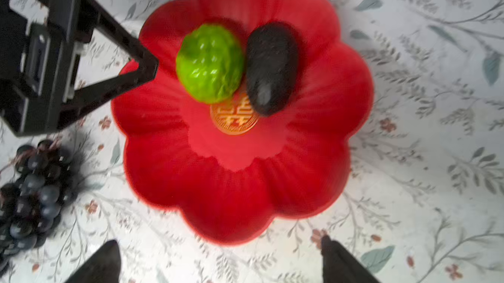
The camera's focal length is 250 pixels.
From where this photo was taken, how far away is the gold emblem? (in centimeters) 28.8 centimetres
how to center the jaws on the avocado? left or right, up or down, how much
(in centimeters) right 5.0 centimetres, then up 2.9 centimetres
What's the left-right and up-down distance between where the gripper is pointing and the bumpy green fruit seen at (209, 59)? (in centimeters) left 1.0 centimetres, then up 2.1 centimetres
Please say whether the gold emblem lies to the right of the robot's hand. yes
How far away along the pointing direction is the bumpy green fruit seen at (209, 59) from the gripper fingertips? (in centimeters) 17.2 centimetres
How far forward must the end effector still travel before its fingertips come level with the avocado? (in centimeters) 18.0 centimetres
